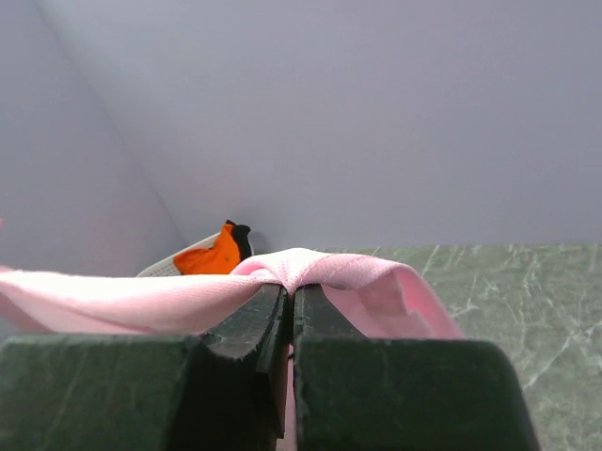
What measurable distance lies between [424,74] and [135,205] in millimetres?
871

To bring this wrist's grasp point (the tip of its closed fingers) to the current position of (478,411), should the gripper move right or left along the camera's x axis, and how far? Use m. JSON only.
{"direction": "right", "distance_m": 0.019}

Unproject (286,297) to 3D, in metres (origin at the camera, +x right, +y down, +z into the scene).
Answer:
(-0.006, 0.021, 0.106)

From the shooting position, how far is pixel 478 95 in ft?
2.259

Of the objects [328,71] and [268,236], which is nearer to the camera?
[328,71]

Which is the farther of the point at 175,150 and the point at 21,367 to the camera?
the point at 175,150

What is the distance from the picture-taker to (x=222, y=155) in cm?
98.3

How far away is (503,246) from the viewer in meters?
0.851

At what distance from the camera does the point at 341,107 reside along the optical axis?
79.3 cm

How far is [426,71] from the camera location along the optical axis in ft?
2.278

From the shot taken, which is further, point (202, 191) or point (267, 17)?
point (202, 191)

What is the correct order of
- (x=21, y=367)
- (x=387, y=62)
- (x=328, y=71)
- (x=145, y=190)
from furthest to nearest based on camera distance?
(x=145, y=190) > (x=328, y=71) > (x=387, y=62) > (x=21, y=367)

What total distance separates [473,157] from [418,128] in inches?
5.11

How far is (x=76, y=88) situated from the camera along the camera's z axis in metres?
0.951

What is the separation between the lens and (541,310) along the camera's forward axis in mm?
692

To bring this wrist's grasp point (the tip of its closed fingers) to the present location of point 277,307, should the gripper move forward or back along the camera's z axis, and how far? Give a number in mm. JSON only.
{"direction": "back", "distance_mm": 55}

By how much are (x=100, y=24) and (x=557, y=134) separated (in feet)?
3.351

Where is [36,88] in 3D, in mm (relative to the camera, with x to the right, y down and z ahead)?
(-644, -320, 864)

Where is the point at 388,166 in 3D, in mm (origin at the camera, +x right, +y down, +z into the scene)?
(182, -130, 840)

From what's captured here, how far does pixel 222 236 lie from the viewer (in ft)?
3.549

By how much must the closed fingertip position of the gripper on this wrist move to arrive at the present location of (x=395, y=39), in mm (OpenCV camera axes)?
(166, -359, 530)

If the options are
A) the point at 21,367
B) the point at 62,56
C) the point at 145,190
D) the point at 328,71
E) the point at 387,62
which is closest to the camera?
the point at 21,367

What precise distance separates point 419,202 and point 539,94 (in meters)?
0.319

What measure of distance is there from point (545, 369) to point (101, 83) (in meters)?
1.183

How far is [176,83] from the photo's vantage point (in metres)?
0.894

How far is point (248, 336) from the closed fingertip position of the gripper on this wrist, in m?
0.076

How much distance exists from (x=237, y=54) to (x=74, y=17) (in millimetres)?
431
